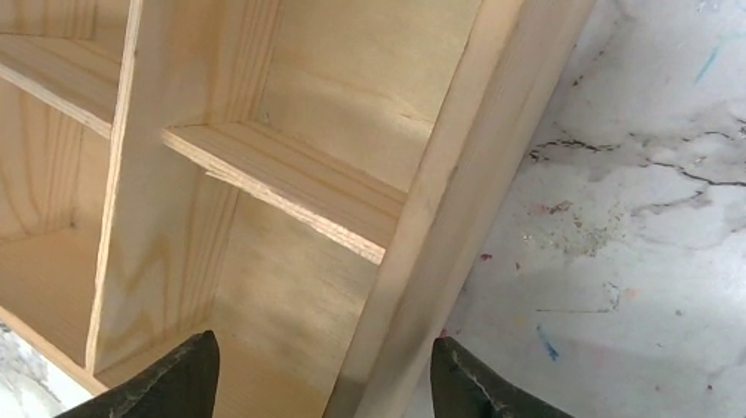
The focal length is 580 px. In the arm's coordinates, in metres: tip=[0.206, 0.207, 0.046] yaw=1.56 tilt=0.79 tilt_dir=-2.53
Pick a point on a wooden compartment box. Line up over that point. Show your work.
Wooden compartment box: pixel (248, 128)
Going straight down, the gripper lands at: (381, 313)
Gap right in the image ≈ -0.035 m
Gap up in the image ≈ 0.056 m
Image right, in the arm's axes = (cos(yaw), sin(yaw)) = (cos(1.56), sin(1.56)) = (0.011, 1.000)
Image up, in the arm's axes = (-sin(yaw), cos(yaw)) = (-1.000, 0.011)
Move = gap right × image right + gap up × image up = -0.035 × (0.011, 1.000) + 0.056 × (-1.000, 0.011) = (-0.056, -0.034) m
New position = tip + move = (0.206, 0.207) + (-0.056, -0.034) = (0.150, 0.173) m
Distance to move = √((-0.056)² + (-0.034)²) = 0.066 m
Lined up to begin with (within 0.02 m)? 0.066 ≥ 0.02, so no
